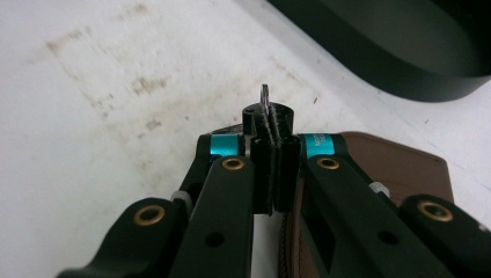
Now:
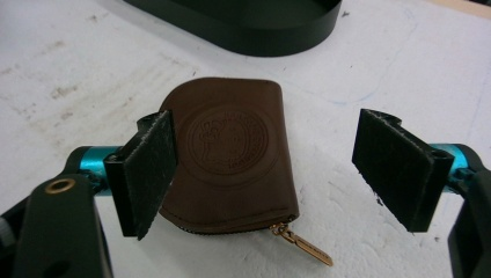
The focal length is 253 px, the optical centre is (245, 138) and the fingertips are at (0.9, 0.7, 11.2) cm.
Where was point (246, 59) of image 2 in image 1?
[378, 94]
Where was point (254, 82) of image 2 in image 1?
[423, 158]
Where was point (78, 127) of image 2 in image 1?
[168, 147]
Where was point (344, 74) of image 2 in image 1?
out of view
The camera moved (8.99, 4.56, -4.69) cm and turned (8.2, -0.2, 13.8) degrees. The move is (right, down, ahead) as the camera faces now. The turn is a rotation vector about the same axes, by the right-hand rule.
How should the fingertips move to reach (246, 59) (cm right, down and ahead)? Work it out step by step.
In image 1: (378, 94)
Lens distortion: small
With the camera's turn undone = (378, 94) rotated by (-8.2, 0.2, -13.8) degrees = (366, 101)
Shift in x = 366 − 246 = 120 px
Pixels from centre = 366 − 245 = 121 px
Depth = (focal length × move right − pixels from centre × move ahead) / shift = (253 × 8.99 − 121 × (-4.69)) / 120 = (2274.47 − (-567.49)) / 120 = 2841.96 / 120 = 23.7 cm
Right of the camera = (x − centre x) × depth / focal length = (246 − 245) × 23.7 / 253 = 0.1 cm
Down from the camera = (y − centre y) × depth / focal length = (59 − 138) × 23.7 / 253 = -7.4 cm
From the fingertips = (right, down, depth) − fingertips = (0.1, -7.4, 23.7) − (0.9, 0.7, 11.2) = (-0.8, -8.1, 12.5) cm
If I closed now, would that point be between the fingertips? no
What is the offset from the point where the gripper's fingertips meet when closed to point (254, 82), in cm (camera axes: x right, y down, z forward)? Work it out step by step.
In image 1: (423, 158)
Lens distortion: small
With the camera's turn undone = (423, 158) rotated by (-8.2, 0.2, -13.8) degrees = (430, 151)
Shift in x = 430 − 254 = 176 px
Pixels from centre = 430 − 245 = 185 px
Depth = (focal length × move right − pixels from centre × move ahead) / shift = (253 × 8.99 − 185 × (-4.69)) / 176 = (2274.47 − (-867.65)) / 176 = 3142.12 / 176 = 17.9 cm
Right of the camera = (x − centre x) × depth / focal length = (254 − 245) × 17.9 / 253 = 0.6 cm
Down from the camera = (y − centre y) × depth / focal length = (82 − 138) × 17.9 / 253 = -4.0 cm
From the fingertips = (right, down, depth) − fingertips = (0.6, -4.0, 17.9) − (0.9, 0.7, 11.2) = (-0.3, -4.7, 6.7) cm
If I closed now, would that point be between the fingertips? no
